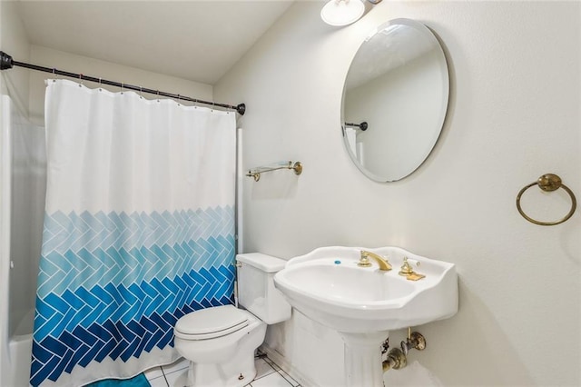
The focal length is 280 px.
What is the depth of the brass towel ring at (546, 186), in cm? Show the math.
Edge pixels: (515, 200), (576, 200)
Physical span ≈ 16.5 cm
Apparent span = 576 - 515 = 61 px
Depth = focal length × physical span / apparent span = 280 × 16.5 / 61 = 75.7 cm
